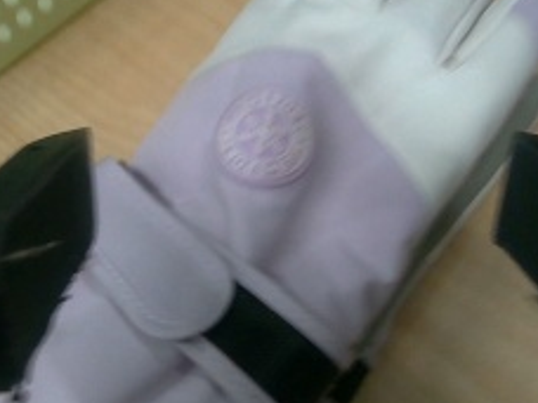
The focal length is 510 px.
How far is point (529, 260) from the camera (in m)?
0.083
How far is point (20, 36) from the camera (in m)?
0.293
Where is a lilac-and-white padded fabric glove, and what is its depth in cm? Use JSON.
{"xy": [272, 203], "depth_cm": 14.2}
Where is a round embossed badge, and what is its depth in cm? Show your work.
Location: (265, 126)
Edge pixels: (218, 137), (312, 137)
Size in pixels = 312 - 218 = 94 px
Real size ~ 2.7 cm
Distance = focal length * real size / size in pixels = 510 * 2.7 / 94 = 14.6 cm
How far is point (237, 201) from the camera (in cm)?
14.3
